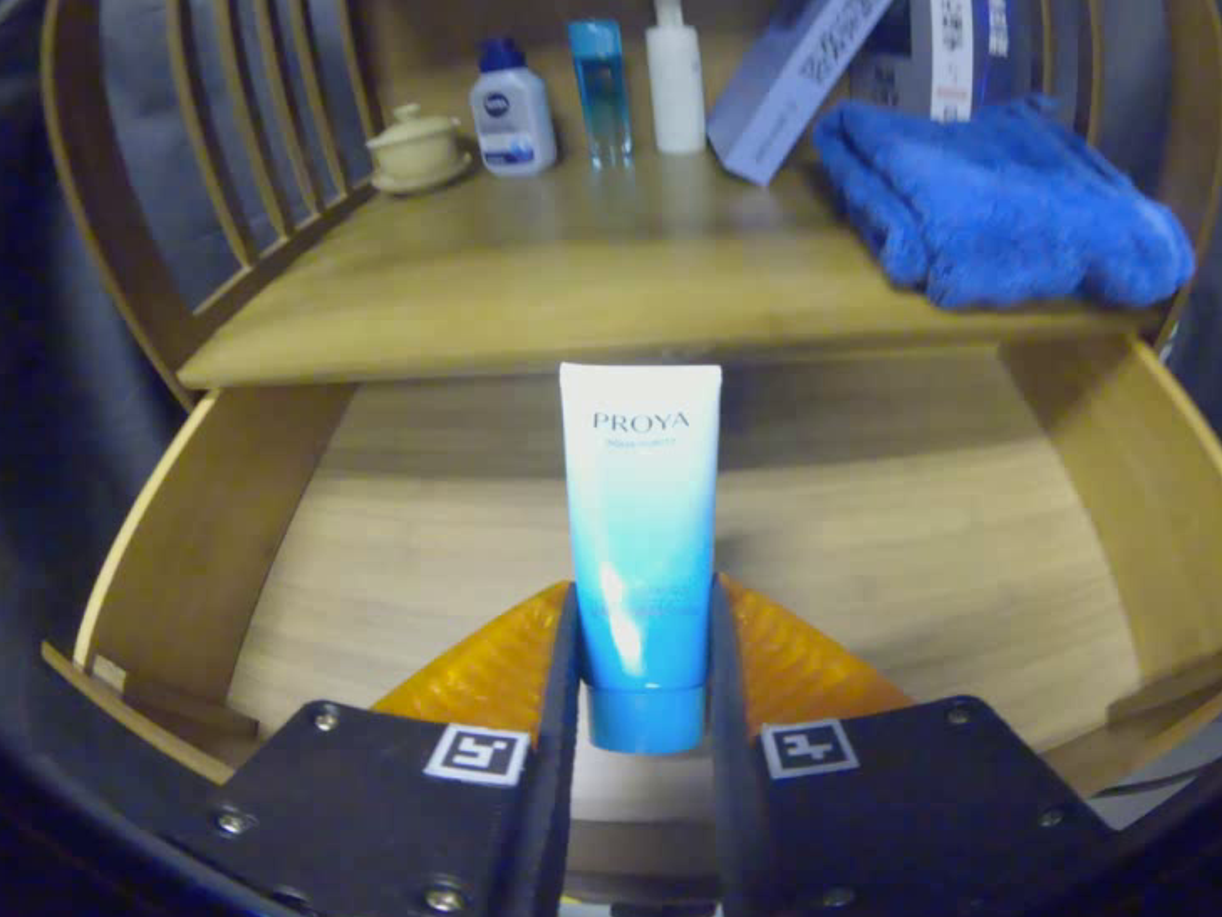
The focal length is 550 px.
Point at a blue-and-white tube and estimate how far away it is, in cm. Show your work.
Position in the image: (639, 510)
Edges: (573, 558), (712, 561)
Size in pixels = √((712 - 573)² + (561 - 558)²) = 139 px
Actual size ≈ 3.3 cm
Depth = focal length · actual size / size in pixels = 550 · 3.3 / 139 = 13.1 cm
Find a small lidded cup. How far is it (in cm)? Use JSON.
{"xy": [416, 151], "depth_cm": 37.5}
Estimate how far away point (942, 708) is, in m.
0.063
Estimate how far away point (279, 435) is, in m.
0.290
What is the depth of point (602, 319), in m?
0.228
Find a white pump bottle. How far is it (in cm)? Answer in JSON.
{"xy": [674, 69], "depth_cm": 37.5}
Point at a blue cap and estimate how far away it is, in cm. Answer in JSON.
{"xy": [502, 56], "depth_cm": 33.4}
